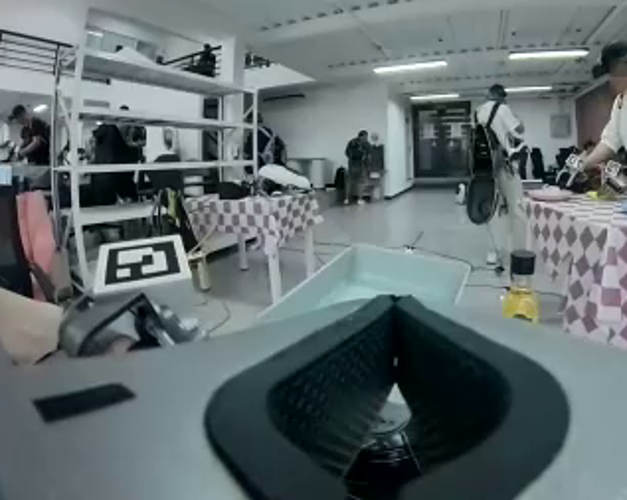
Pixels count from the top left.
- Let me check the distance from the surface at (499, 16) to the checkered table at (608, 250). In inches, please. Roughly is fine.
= 141
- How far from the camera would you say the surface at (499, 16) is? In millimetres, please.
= 2391
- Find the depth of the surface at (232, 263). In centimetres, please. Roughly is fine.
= 311
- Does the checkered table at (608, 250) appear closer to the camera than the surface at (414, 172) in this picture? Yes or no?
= Yes.
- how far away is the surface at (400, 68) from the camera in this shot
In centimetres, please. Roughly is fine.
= 384
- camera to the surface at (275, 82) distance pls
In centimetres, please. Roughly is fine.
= 522
